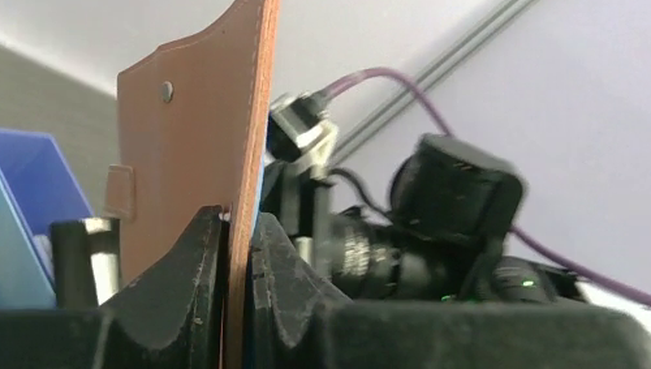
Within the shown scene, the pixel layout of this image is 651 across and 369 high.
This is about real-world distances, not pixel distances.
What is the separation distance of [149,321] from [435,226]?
0.30 metres

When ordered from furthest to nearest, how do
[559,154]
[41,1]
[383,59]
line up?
[383,59] > [559,154] > [41,1]

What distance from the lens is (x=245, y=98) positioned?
4.68 inches

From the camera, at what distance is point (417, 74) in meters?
1.05

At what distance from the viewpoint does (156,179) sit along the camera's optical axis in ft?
0.59

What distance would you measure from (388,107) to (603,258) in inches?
16.86

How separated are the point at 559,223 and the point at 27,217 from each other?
2.405 feet

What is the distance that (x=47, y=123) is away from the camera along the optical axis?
1.905 ft

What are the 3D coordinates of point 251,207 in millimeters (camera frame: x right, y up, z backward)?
(-15, -5, -115)

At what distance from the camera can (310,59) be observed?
0.90 metres

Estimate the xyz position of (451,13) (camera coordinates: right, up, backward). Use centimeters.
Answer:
(20.6, 28.7, -96.6)

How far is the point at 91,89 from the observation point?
2.299ft

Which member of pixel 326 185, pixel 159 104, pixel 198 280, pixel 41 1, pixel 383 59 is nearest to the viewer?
pixel 198 280

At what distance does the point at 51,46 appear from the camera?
2.161 feet

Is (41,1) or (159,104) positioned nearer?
(159,104)

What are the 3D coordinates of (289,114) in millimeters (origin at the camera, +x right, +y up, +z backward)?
(-25, 48, -380)

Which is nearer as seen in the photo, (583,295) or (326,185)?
(326,185)

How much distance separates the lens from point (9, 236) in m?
0.37

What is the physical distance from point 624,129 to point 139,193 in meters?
0.84

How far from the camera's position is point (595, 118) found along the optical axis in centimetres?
89.7

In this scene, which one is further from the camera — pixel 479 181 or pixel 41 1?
pixel 41 1

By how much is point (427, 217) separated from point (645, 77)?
2.193 feet

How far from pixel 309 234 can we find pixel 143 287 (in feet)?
0.84
